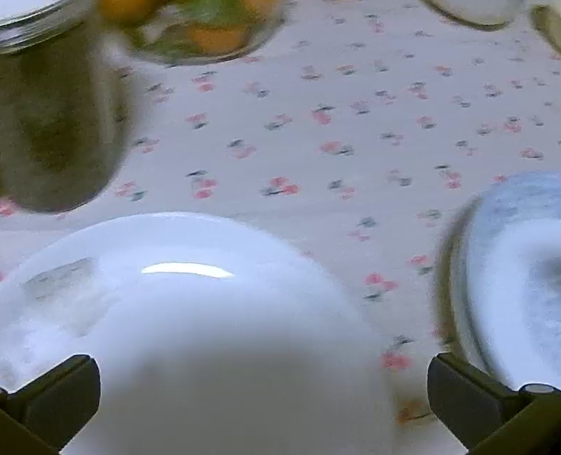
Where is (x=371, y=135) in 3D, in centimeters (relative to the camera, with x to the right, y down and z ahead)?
(5.6, -5.6, 31.5)

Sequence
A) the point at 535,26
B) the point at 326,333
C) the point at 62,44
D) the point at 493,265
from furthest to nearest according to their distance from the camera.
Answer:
the point at 535,26 > the point at 493,265 > the point at 326,333 > the point at 62,44

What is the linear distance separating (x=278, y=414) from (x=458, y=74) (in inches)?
11.45

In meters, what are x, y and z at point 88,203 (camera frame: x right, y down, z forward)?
(-0.098, -0.013, 0.257)

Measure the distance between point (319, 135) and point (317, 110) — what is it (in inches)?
0.87

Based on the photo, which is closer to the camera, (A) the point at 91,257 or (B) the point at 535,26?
(A) the point at 91,257

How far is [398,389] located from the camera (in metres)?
0.224

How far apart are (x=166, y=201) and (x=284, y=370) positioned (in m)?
0.106

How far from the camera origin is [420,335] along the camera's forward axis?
241 millimetres

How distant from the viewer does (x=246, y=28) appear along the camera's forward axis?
1.070 feet

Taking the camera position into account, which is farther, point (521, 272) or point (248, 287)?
point (521, 272)

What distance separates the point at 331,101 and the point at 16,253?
207 millimetres

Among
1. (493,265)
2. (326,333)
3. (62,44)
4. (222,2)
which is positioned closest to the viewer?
(62,44)

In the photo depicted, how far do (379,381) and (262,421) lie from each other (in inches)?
1.96

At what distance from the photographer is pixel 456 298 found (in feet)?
0.769

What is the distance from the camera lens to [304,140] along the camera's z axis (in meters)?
0.301

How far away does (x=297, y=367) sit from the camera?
0.216 m

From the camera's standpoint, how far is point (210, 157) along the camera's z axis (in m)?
0.284

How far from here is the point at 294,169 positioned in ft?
0.944

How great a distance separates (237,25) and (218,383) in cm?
21.9

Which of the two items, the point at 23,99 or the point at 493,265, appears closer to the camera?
the point at 23,99

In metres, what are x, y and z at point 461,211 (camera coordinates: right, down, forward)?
(0.105, -0.010, 0.293)

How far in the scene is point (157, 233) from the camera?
0.226m
